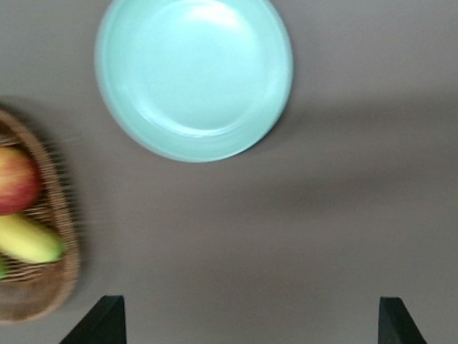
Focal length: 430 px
Query: Tell me the gap between the fingertips and the plate @ (194, 62). In inches, please.
Result: 13.2
